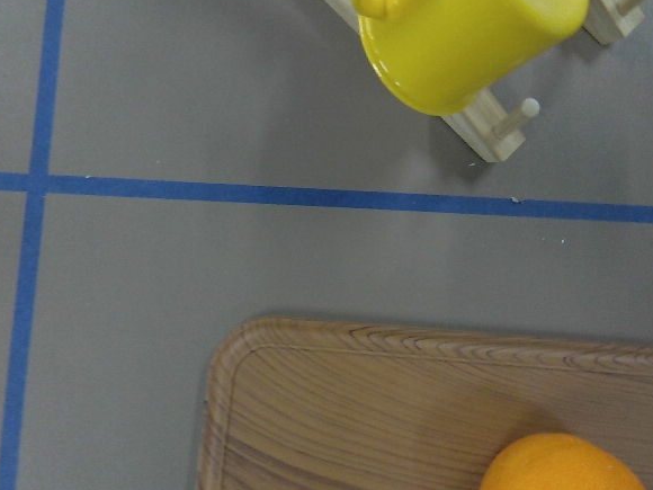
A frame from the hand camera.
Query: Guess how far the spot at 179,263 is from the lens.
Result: 28.9 cm.
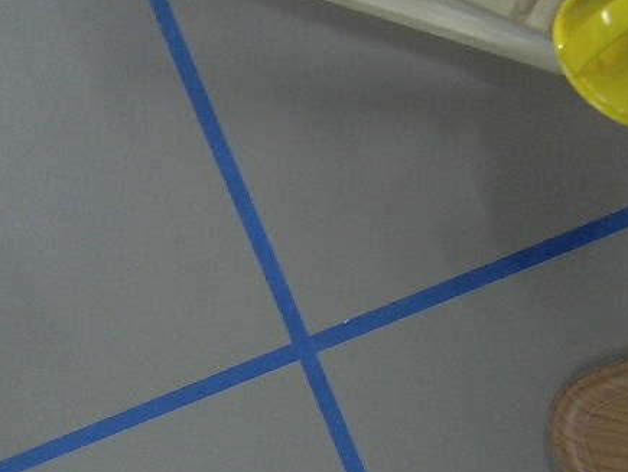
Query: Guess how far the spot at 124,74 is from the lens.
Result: 38.4 cm.
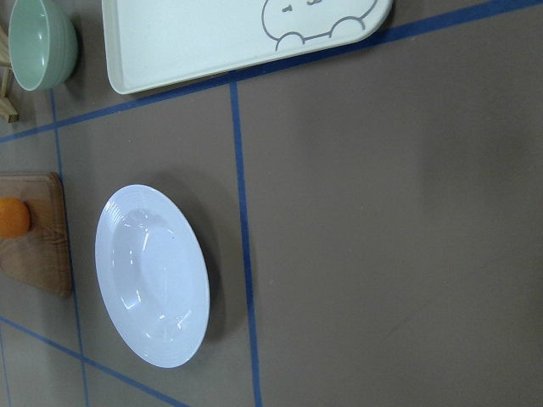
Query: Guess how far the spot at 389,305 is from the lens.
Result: 32.0 cm.
